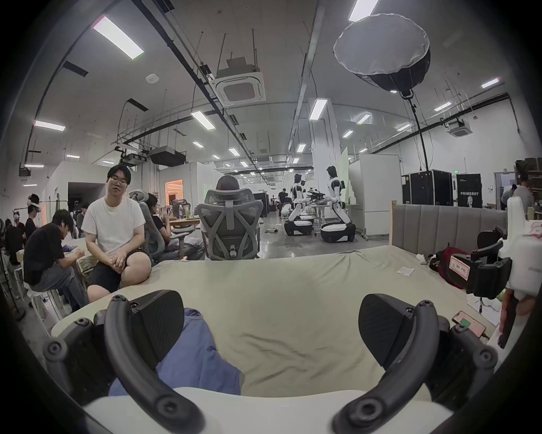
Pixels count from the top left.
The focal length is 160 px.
What's the depth of point x=287, y=245 in this frame?
Options: 2.07 m | 1.35 m | 0.88 m | 3.18 m

3.18 m

Point x=224, y=218 and point x=176, y=263: distance?
Options: 0.55 m | 0.25 m

0.55 m

depth of point x=274, y=173
Options: 4.24 m | 13.84 m | 24.99 m | 7.66 m

7.66 m

